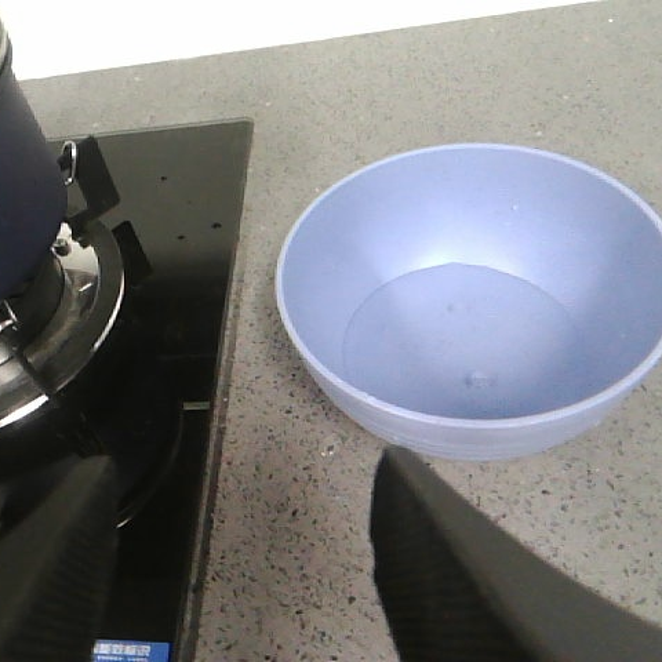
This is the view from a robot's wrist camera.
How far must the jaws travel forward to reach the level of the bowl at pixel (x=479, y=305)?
About 8.2 in
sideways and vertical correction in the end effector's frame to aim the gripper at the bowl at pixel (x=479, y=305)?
Right: 4.5 in, down: 1.5 in
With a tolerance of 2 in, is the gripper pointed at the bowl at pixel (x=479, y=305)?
Nope
